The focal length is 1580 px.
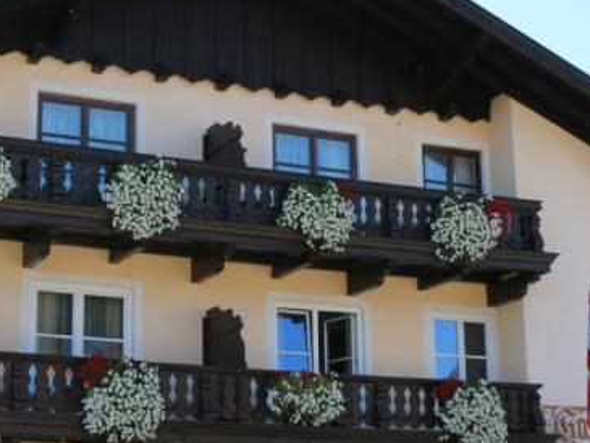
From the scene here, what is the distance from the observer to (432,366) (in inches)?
889

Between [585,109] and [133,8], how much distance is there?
7.11 metres

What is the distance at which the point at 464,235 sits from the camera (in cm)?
2153

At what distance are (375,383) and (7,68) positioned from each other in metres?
6.35

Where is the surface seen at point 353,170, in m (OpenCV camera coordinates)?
(0.83, -0.73, 22.85)

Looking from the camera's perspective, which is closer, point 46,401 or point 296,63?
point 46,401

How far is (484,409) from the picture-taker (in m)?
21.1

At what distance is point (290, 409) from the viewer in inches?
785

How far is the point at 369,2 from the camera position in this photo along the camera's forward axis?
75.5 ft

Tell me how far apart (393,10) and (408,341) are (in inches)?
190

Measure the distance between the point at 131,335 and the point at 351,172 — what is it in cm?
432

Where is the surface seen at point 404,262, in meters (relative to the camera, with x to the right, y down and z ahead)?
(1.48, 0.56, 21.53)

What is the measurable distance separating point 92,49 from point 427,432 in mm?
6743

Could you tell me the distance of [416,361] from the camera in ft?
73.6

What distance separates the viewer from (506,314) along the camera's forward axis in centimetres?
2324

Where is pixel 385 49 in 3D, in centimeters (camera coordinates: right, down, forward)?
(133, -254, 2344)

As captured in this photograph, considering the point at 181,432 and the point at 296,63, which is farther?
the point at 296,63

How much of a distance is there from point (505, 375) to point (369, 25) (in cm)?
546

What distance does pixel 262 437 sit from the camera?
19723 millimetres

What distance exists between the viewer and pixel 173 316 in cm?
2090

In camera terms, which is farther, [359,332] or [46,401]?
[359,332]
